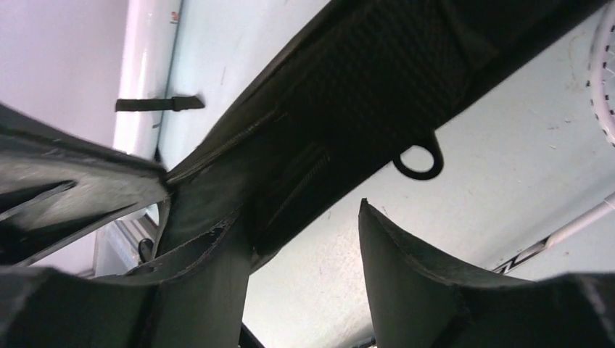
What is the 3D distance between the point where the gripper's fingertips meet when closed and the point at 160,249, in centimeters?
7.8

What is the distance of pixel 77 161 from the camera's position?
125 millimetres

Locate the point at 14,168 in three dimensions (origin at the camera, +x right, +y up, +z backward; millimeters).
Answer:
(-113, 2, -118)

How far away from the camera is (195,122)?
0.471 metres

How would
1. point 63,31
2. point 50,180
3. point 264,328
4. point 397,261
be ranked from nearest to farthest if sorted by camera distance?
point 397,261 < point 50,180 < point 264,328 < point 63,31

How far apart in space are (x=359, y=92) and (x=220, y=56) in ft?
1.189

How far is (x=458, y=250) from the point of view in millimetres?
270

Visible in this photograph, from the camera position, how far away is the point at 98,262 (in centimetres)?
77.2

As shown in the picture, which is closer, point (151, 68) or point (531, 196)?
point (531, 196)

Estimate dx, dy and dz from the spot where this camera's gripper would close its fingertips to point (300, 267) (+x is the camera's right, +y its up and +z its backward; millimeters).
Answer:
(-10, -98, -234)

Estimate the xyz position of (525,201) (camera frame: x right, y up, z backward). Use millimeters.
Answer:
(166, -21, -239)

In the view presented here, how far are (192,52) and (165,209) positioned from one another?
379mm

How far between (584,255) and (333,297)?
0.764ft

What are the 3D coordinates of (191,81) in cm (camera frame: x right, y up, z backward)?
(-17.9, 13.9, -46.7)

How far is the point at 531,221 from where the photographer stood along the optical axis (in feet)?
0.782

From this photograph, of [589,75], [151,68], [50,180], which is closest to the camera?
[50,180]

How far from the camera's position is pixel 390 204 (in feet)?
1.001

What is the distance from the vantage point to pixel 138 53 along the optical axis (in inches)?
18.04

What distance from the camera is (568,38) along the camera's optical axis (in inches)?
8.39

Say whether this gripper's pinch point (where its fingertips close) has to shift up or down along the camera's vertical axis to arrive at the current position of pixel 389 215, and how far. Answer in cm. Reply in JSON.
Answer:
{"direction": "down", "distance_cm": 2.4}

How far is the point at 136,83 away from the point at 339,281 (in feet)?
1.364

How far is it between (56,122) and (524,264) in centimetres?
75.1

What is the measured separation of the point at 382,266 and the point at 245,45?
1.190 ft

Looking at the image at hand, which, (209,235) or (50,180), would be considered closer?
(209,235)

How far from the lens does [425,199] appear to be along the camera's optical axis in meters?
0.284

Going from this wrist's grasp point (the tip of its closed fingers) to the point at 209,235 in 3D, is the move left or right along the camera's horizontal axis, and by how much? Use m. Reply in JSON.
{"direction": "left", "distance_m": 0.031}
